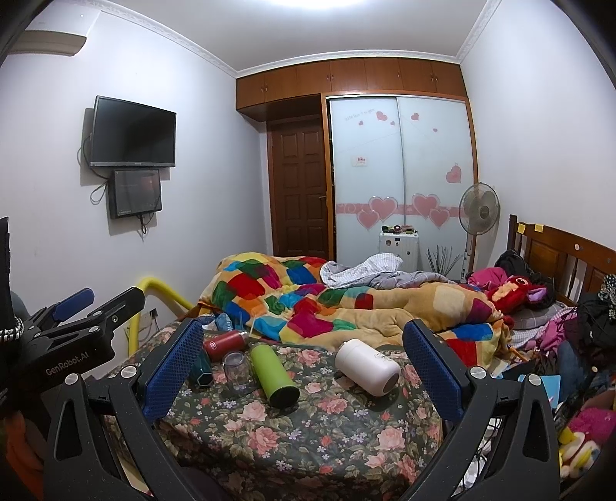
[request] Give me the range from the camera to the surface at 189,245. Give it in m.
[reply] approximately 1.84 metres
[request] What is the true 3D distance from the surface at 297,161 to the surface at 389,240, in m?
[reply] approximately 1.69 metres
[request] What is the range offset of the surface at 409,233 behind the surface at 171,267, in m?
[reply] approximately 0.30 metres
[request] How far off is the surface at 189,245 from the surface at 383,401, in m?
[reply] approximately 1.85 metres
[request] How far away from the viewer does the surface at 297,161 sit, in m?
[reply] approximately 2.95 metres
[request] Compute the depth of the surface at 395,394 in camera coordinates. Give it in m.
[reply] approximately 0.42 metres
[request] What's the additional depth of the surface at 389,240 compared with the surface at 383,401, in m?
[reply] approximately 1.56 metres
